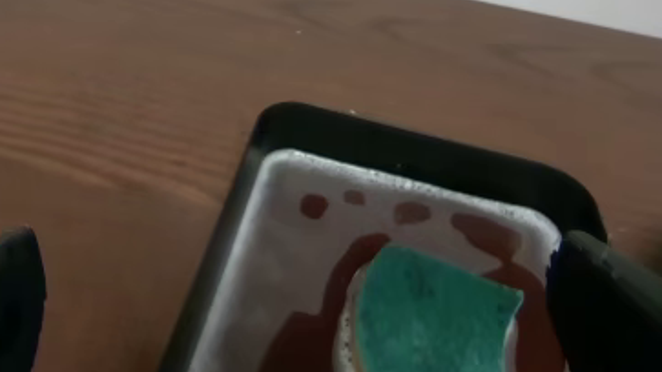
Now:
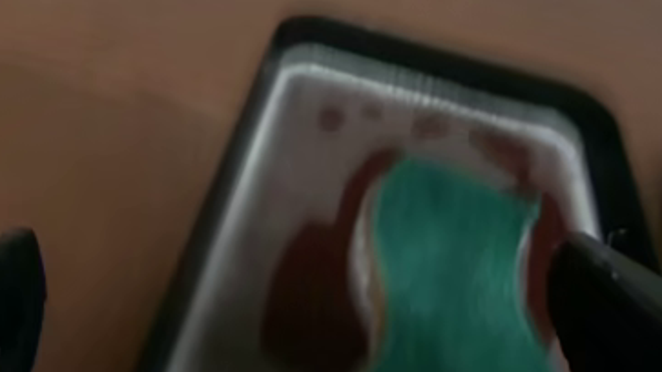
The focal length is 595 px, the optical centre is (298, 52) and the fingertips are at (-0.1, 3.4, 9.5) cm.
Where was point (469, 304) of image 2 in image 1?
out of view
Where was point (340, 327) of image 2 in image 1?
out of view
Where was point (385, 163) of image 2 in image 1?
[369, 250]
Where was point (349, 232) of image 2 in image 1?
[334, 325]
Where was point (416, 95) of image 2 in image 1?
[398, 179]
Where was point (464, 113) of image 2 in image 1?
[445, 197]
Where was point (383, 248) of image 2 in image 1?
[369, 341]
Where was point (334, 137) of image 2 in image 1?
[317, 225]
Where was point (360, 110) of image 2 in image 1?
[342, 196]
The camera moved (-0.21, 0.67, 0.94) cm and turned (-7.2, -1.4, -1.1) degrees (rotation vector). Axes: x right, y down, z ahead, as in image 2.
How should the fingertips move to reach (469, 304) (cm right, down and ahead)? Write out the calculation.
In image 1: out of view, so can't triangulate
Depth: about 24.3 cm
Right of the camera: about 7.1 cm
Down from the camera: about 10.4 cm
From the fingertips = (right, down, depth) - fingertips = (7.1, 10.4, 24.3) - (-0.1, 3.4, 9.5) = (7.2, 7.0, 14.8) cm
Between the fingers? no
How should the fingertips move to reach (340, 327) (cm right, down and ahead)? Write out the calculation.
In image 1: out of view, so can't triangulate
Depth: about 23.3 cm
Right of the camera = (x - centre x) * depth / focal length = (340 - 298) * 23.3 / 595 = 1.6 cm
Down from the camera = (y - centre y) * depth / focal length = (327 - 52) * 23.3 / 595 = 10.8 cm
From the fingertips = (right, down, depth) - fingertips = (1.6, 10.8, 23.3) - (-0.1, 3.4, 9.5) = (1.7, 7.4, 13.8) cm
Between the fingers? no
